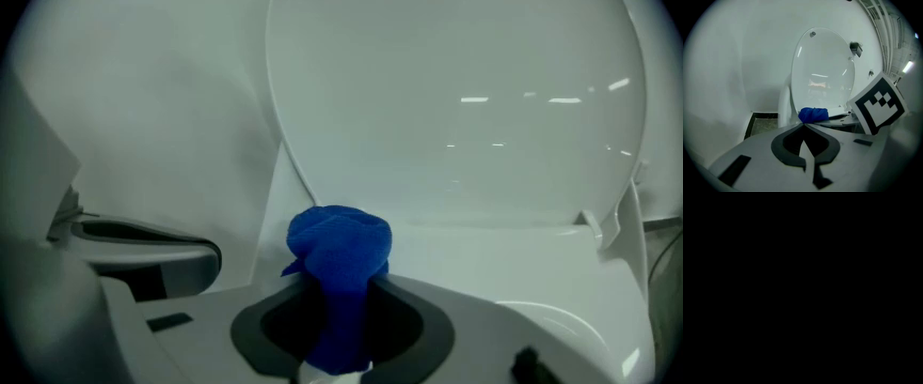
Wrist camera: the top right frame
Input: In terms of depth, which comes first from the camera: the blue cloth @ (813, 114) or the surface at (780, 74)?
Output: blue cloth @ (813, 114)
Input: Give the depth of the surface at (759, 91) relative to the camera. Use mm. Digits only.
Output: 444
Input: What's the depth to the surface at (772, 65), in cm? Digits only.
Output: 38.6
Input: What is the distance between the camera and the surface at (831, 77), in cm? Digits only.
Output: 23.7
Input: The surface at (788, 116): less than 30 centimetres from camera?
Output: Yes.
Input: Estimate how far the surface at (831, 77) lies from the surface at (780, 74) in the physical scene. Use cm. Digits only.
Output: 39.0
